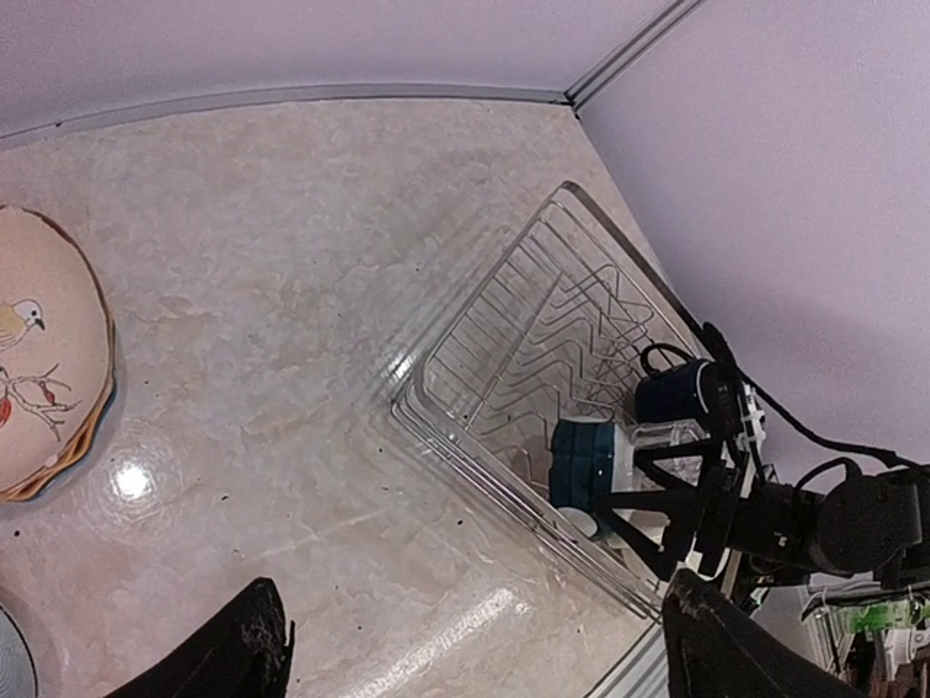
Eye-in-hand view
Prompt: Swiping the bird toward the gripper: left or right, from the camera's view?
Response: right

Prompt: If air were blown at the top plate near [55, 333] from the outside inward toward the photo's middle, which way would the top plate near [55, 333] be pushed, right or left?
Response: right

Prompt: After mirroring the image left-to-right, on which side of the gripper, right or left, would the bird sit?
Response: right

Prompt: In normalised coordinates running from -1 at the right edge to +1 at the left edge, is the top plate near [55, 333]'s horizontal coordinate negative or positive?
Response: positive

